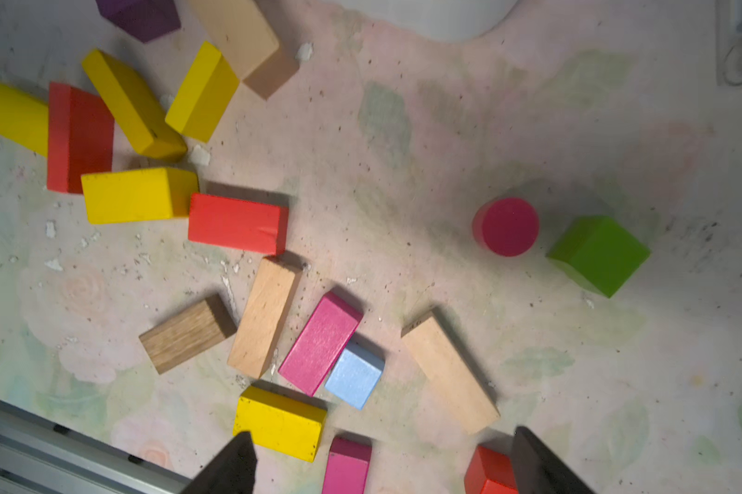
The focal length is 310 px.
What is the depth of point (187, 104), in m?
0.182
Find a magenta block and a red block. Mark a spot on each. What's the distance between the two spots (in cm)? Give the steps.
Magenta block: at (329, 329), depth ≈ 20.0 cm
Red block: at (81, 122), depth ≈ 19.3 cm
Difference across the image ≈ 19.4 cm
Depth difference = 20.0 - 19.3 = 0.7 cm
Distance = √(difference across the image² + depth difference²) = √(19.4² + 0.7²) = 19.4 cm
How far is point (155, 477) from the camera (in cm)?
25.3
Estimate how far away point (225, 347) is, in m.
0.226
